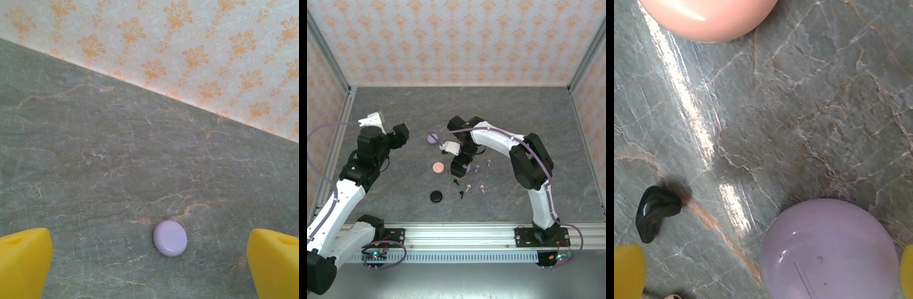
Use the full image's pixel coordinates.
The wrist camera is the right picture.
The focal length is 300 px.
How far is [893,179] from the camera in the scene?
0.104 meters

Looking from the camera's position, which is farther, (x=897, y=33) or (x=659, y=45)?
(x=659, y=45)

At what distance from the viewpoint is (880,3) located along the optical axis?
89 mm

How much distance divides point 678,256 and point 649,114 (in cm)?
6.7

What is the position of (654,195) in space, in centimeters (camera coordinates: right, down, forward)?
(-4.4, 1.8, 12.1)

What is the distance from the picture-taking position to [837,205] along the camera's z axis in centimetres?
10.2

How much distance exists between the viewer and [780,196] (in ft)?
0.384

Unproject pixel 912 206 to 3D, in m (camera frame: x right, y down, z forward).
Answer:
(0.054, 0.021, 0.105)

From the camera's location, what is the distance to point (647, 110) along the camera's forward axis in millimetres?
120

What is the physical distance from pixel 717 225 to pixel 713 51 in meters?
0.071

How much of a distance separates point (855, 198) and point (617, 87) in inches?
4.05

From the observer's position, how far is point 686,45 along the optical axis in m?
0.108

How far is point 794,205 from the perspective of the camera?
0.111 meters

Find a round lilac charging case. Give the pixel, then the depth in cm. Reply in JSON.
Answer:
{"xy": [829, 262], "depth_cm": 9.9}

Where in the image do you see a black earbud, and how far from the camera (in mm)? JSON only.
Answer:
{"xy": [655, 211], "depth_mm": 122}

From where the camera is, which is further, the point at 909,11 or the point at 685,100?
the point at 685,100

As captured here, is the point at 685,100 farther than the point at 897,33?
Yes

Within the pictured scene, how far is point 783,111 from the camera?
10.6 cm
